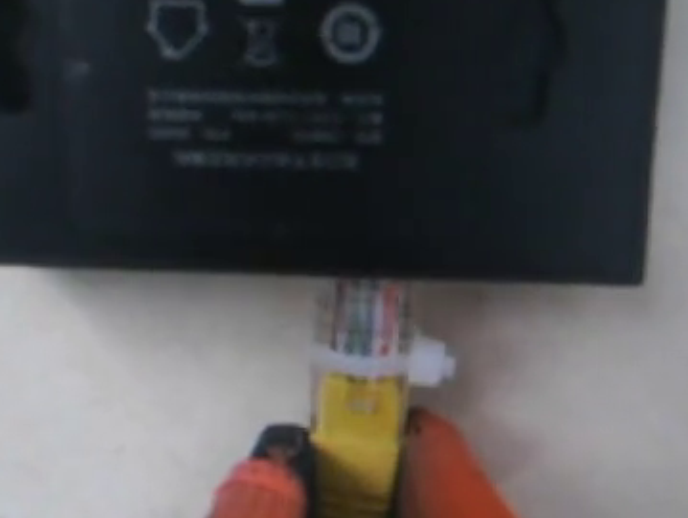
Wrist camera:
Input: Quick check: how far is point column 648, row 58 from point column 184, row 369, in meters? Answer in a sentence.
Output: Point column 184, row 369 lies at a distance from point column 648, row 58 of about 0.074 meters.
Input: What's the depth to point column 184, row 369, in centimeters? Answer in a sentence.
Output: In camera coordinates, point column 184, row 369 has a depth of 13.1 centimeters.
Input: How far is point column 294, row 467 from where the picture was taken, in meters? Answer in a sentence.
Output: Along the camera's viewing axis, point column 294, row 467 is 0.103 meters out.
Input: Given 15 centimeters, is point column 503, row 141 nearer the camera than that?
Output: Yes.
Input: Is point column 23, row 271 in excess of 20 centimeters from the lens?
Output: No.
